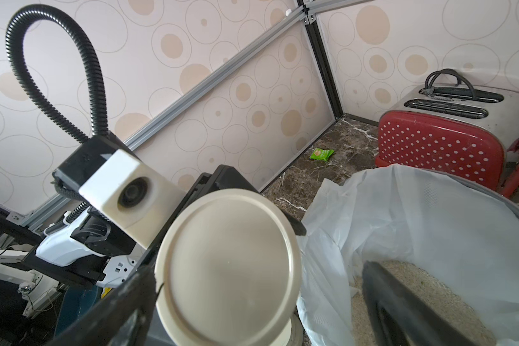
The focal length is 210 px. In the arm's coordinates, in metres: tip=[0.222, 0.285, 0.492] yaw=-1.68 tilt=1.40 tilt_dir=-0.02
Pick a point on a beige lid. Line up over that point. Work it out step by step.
Beige lid: pixel (227, 269)
Going straight down, the gripper lands at: (288, 303)
Offset right in the picture ≈ -0.029 m
Offset up in the picture ≈ 0.014 m
Picture right, in the arm's axes = (cos(yaw), sin(yaw)) = (cos(-1.68), sin(-1.68)) = (-0.109, -0.994)
Picture up, in the arm's axes = (-sin(yaw), cos(yaw)) = (0.994, -0.109)
Move = offset right · picture right + offset up · picture up = -0.029 · (-0.109, -0.994) + 0.014 · (0.994, -0.109) = (0.017, 0.027) m
Target = tip + move = (0.222, 0.285) + (0.017, 0.027) = (0.239, 0.312) m
Length of the move = √(0.017² + 0.027²) = 0.032 m
Lined up before moving (within 0.02 m)? 0.032 ≥ 0.02, so no
